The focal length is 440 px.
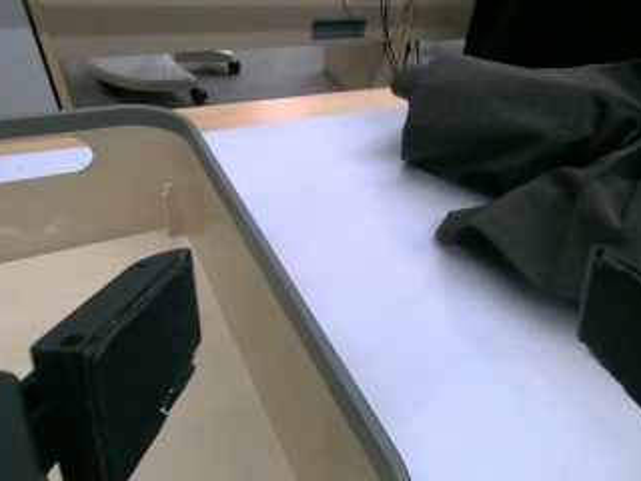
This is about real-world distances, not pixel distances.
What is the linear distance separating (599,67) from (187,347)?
15.56 inches

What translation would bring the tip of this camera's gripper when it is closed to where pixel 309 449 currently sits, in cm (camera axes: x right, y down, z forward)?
(-2.0, 7.5, 5.7)

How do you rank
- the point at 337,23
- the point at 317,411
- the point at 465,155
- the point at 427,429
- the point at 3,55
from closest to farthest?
1. the point at 317,411
2. the point at 427,429
3. the point at 465,155
4. the point at 3,55
5. the point at 337,23

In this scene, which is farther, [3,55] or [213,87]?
[213,87]

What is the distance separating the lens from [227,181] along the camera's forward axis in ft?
0.68

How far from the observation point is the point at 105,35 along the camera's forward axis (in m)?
1.24

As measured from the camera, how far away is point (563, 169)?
305 millimetres

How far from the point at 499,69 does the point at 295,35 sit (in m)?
1.29

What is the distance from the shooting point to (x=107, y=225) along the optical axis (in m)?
0.28

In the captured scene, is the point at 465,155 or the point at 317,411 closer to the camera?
the point at 317,411

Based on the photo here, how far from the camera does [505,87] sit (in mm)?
332

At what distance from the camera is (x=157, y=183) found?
0.28 meters

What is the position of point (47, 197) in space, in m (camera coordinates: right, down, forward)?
(-0.160, -0.025, 0.260)

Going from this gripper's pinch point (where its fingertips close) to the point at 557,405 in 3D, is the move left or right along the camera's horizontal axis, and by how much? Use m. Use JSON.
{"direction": "right", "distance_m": 0.115}

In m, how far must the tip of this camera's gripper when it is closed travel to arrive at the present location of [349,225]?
0.22

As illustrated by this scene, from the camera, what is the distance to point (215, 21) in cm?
134.5

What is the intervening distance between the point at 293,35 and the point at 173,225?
137.8cm

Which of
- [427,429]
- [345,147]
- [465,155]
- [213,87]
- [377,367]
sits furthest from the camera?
[213,87]

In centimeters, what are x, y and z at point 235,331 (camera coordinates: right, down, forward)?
(-4.6, 4.9, 23.6)

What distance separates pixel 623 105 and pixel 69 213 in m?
0.39

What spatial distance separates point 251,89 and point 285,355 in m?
1.88

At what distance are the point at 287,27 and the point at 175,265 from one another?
1552 mm

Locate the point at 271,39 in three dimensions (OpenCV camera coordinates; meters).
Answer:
(-0.164, -0.678, 1.463)

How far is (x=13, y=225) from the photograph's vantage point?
0.26 metres

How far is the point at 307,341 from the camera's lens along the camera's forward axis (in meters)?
0.15

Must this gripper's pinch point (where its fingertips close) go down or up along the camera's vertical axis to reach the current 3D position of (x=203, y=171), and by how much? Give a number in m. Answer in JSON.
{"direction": "up", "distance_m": 0.043}
